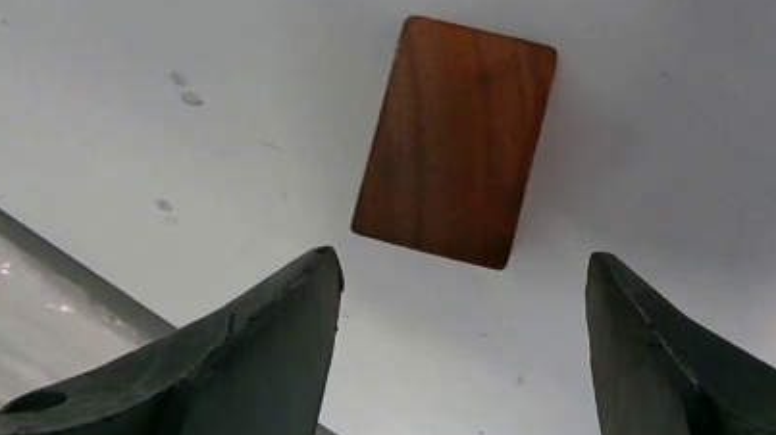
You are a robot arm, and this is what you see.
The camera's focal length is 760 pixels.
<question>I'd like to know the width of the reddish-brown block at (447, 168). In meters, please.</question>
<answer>around 0.029 m</answer>
